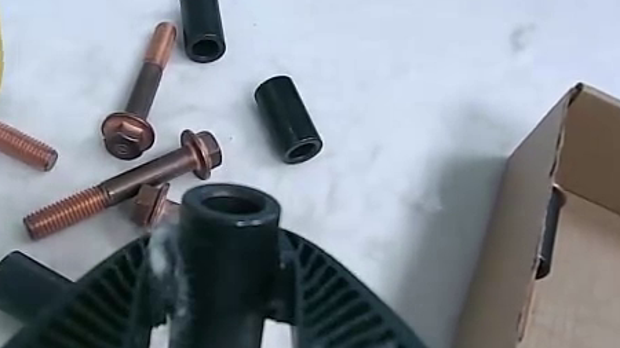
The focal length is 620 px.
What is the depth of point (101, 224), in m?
0.231
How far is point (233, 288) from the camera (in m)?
0.119
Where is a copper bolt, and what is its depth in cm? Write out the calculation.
Pixel: (197, 156)
Endpoints: (29, 214), (218, 146)
Size in pixels = √((218 − 29)² + (214 − 146)²) = 201 px
True size ≈ 7.4 cm
Distance = focal length × true size ÷ size in pixels = 620 × 7.4 ÷ 201 = 22.8 cm
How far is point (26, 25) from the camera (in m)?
0.281
